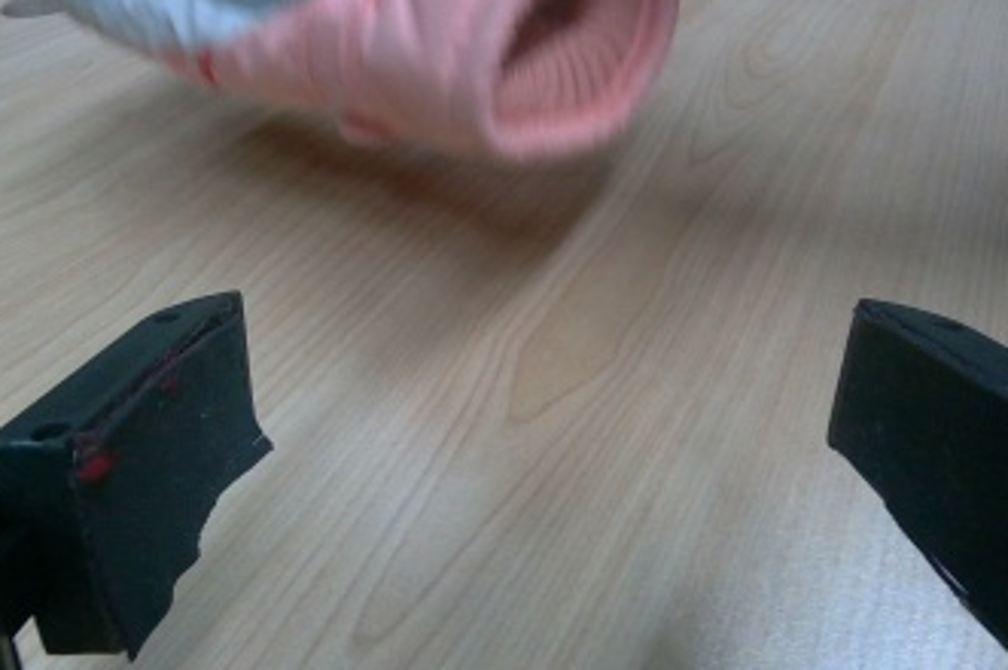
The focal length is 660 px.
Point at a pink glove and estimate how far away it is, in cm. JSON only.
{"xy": [473, 47], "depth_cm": 14.7}
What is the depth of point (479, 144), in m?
0.161
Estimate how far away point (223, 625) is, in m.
0.128
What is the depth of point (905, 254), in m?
0.198
